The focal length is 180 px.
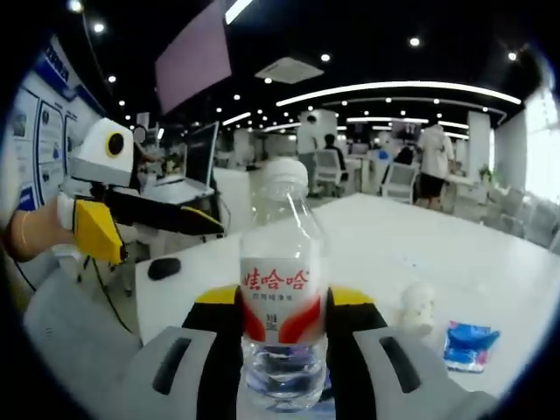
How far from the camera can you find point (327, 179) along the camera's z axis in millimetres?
2835

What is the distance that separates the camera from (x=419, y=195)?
6.747ft

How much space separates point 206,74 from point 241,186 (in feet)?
5.27

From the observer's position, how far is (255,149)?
16.779ft

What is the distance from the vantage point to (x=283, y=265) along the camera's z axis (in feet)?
0.29

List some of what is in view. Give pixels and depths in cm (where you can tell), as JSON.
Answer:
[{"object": "white table", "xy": [394, 244], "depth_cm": 49.7}, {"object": "clear water bottle", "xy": [282, 219]}, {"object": "blue packet", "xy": [468, 343]}]

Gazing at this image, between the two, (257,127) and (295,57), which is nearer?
(295,57)

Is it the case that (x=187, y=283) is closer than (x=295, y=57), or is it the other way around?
(x=187, y=283)

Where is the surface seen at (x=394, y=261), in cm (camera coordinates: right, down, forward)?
(29.3, 14.5, 41.7)

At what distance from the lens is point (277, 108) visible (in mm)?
4763

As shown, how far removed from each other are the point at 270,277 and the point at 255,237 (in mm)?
25

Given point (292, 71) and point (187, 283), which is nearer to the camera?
point (187, 283)

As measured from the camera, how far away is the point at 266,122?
16.062ft

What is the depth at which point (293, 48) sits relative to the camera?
2163mm

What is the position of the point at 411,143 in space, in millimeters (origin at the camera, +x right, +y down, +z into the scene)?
(2131, -1047, 2442)

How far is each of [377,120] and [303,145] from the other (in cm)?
290.4

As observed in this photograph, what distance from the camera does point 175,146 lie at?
11.963 ft
